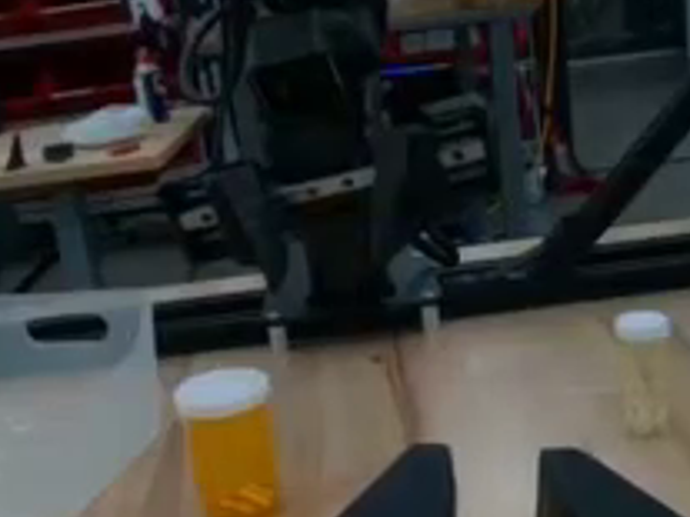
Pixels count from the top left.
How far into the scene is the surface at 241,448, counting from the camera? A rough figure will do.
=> 51 centimetres
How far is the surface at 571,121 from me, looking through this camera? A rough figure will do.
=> 471 centimetres
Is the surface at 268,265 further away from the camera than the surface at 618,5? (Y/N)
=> N
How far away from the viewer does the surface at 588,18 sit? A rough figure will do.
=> 506 centimetres
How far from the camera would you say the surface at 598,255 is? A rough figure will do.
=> 79 centimetres
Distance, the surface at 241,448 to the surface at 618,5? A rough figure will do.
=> 490 centimetres
